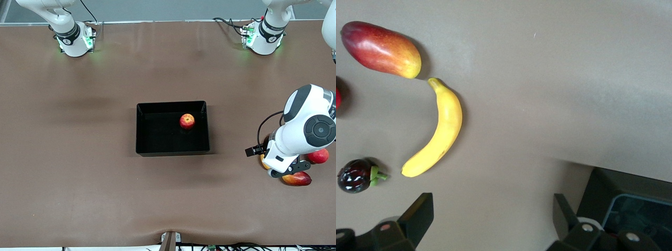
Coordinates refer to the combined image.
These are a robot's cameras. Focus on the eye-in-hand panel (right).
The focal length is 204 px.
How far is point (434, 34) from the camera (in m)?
0.334
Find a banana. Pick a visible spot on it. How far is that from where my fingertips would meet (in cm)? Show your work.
Where the fingertips would meet: pixel (492, 204), depth ≈ 16.4 cm
Banana: pixel (437, 131), depth ≈ 34.1 cm
Ahead = object depth − fingertip depth = 34.1 − 16.4 = 17.7 cm
Right of the fingertips ≈ -10.4 cm
Down from the fingertips ≈ -5.6 cm
Straight-line distance = √(ahead² + right² + down²) = √(17.7² + (-10.4)² + (-5.6)²) = 21.3 cm
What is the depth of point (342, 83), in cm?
36.5
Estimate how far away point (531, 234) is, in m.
0.430
